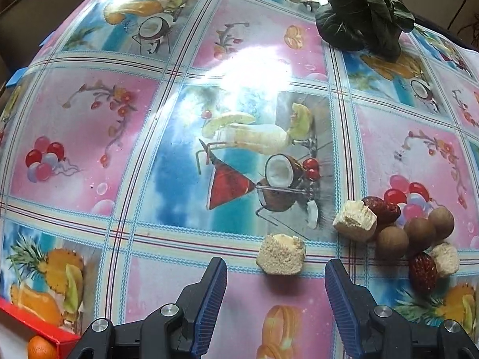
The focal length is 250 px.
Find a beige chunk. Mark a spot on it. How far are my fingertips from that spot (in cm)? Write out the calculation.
Where the fingertips would meet: pixel (274, 270), depth ≈ 13.1 cm
Beige chunk: pixel (356, 222), depth ≈ 13.1 cm
Ahead = object depth - fingertip depth = 13.1 - 13.1 = 0.0 cm
Right of the fingertips ≈ 4.6 cm
Down from the fingertips ≈ -2.6 cm
Distance = √(ahead² + right² + down²) = √(0.0² + 4.6² + (-2.6)²) = 5.3 cm
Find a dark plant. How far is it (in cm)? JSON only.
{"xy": [364, 14], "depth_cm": 19.8}
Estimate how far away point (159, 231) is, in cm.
13.9
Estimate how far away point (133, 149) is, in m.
0.157
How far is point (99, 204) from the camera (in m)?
0.140
